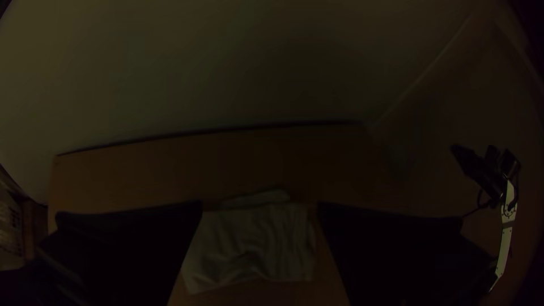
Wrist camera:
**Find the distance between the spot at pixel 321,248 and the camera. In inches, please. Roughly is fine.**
18 inches.

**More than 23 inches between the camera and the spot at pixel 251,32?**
no

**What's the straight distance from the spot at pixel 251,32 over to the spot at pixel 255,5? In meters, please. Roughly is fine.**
Somewhere around 0.06 meters.

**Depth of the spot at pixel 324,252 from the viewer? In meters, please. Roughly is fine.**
0.47 meters, roughly.

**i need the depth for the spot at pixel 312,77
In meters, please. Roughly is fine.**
Depth: 0.52 meters.

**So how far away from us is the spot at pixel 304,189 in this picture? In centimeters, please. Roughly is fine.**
About 55 centimeters.

